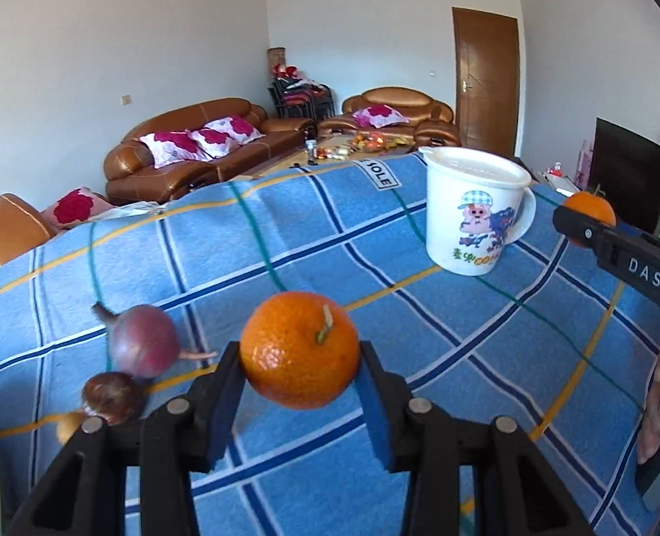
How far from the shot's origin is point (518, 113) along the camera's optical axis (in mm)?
3048

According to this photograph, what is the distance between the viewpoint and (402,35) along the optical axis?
2.932 m

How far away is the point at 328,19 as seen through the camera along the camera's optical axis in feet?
9.996

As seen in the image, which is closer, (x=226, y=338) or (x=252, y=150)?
(x=226, y=338)

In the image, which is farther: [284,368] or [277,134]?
[277,134]

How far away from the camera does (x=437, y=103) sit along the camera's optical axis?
3.074 metres

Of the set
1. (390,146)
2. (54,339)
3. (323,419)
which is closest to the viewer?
(323,419)

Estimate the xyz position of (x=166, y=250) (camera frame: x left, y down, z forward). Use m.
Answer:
(0.142, -0.016, 0.233)

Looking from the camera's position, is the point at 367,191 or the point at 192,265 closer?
the point at 192,265

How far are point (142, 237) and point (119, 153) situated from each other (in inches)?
92.01

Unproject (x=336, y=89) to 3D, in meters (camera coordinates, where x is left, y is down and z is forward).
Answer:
(-0.147, -2.484, 3.622)

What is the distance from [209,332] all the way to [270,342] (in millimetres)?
136

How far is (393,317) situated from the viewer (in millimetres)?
216

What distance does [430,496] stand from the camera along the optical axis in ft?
0.144

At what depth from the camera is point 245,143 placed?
2511 mm

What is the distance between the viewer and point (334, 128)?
3070 millimetres

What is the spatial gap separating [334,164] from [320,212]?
3.10 inches

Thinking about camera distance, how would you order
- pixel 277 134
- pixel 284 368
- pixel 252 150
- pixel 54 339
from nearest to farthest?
pixel 284 368 → pixel 54 339 → pixel 252 150 → pixel 277 134

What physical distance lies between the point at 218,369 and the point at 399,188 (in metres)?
0.292

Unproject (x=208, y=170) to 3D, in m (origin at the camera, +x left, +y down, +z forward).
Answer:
(0.854, -0.704, 1.924)

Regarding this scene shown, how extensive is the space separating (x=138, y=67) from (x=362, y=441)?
3.134 meters

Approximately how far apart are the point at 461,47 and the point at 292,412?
435.8 centimetres

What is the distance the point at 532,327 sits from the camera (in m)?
0.194
